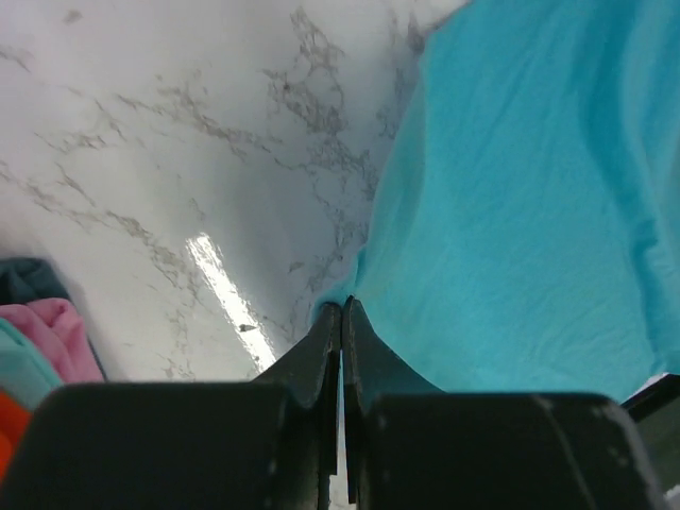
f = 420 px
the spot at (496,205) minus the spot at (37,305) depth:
0.052 m
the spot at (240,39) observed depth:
0.300 m
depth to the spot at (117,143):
0.294 m
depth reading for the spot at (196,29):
0.293 m
